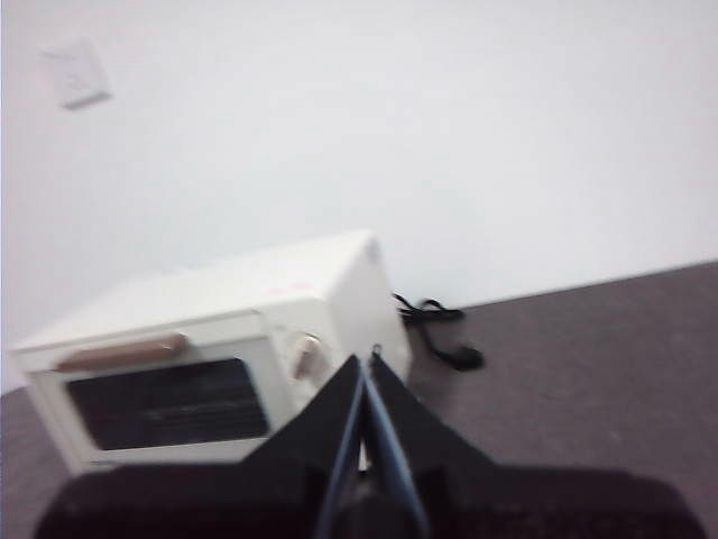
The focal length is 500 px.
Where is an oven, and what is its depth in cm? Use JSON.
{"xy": [201, 359], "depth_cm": 47.9}
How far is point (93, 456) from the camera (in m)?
0.564
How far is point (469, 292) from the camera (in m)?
0.837
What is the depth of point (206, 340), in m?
0.468
